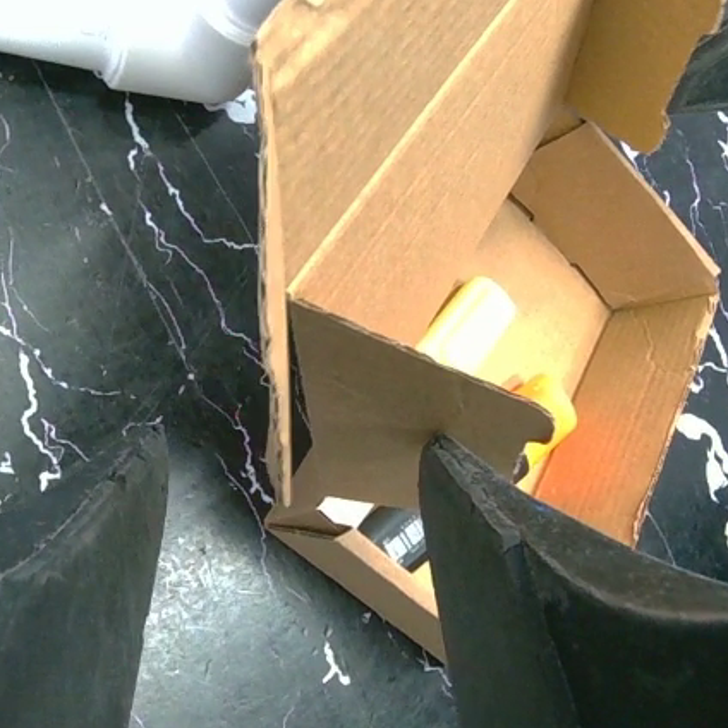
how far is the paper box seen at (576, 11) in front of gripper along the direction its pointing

0.140 meters.

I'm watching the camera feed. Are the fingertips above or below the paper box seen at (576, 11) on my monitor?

Below.

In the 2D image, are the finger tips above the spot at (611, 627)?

Yes.

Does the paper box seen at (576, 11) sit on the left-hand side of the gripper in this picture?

No.

